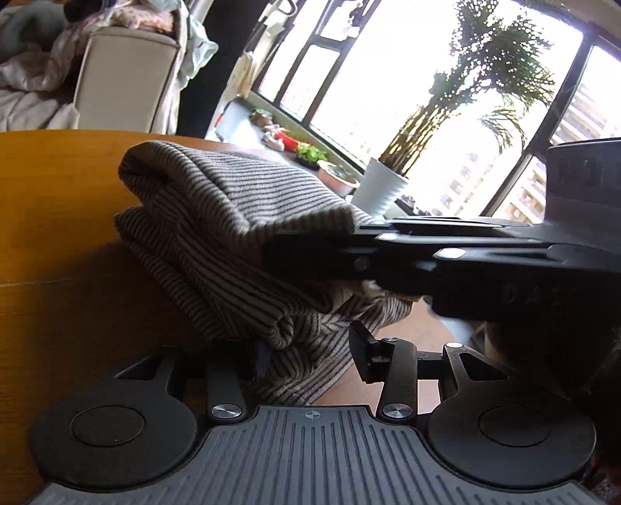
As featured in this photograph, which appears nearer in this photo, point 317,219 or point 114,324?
point 317,219

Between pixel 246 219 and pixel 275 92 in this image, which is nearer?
pixel 246 219

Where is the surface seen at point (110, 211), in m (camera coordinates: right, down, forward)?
(-0.167, -0.038, 0.200)

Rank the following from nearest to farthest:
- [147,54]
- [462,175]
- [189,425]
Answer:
[189,425], [147,54], [462,175]

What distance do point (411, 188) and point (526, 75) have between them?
1252mm

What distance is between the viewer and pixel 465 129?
1.70m

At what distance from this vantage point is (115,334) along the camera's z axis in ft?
0.44

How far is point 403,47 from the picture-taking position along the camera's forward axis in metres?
1.98

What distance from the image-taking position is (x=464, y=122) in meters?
1.69

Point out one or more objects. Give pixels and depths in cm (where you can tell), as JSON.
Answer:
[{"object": "wooden table", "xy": [58, 233]}, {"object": "potted plant", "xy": [380, 190], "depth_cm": 180.9}]

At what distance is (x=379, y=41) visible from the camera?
2.14 metres

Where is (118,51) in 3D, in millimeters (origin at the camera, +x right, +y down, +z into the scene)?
(-440, -470, 426)

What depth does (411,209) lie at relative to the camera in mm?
2033

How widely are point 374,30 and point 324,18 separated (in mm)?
810

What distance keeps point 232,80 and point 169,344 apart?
1650mm

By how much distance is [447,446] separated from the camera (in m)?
0.05

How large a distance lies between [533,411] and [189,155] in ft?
0.59

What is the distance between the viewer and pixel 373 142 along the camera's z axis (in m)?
2.39
